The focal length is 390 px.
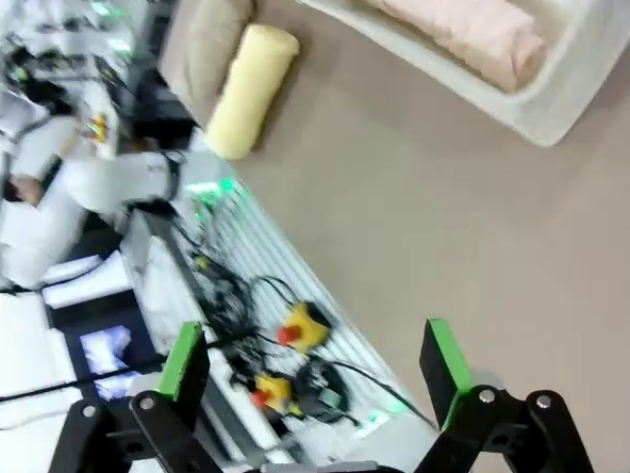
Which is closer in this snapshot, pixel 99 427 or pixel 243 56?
pixel 99 427

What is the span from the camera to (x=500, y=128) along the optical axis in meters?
0.339

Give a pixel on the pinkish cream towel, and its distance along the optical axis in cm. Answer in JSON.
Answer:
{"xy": [450, 21], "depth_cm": 29.3}

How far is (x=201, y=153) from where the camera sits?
97.5 centimetres

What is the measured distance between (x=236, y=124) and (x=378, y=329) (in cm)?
36.1

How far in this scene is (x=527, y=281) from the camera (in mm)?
336

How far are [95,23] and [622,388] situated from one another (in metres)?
2.726

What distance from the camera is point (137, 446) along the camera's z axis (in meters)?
0.091

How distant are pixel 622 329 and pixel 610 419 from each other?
0.313 ft

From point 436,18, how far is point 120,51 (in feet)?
5.773

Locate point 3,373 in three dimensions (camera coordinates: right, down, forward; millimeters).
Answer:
(-1917, 840, 1706)

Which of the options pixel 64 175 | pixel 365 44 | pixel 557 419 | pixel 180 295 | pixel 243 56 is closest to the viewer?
pixel 557 419

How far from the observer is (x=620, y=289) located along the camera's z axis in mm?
266

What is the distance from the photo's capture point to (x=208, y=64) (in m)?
0.611

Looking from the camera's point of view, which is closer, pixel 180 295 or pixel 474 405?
pixel 474 405

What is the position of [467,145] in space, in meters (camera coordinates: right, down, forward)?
(0.156, -0.093, 0.367)

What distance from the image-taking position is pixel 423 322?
1.417 feet

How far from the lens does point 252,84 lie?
1.708 feet
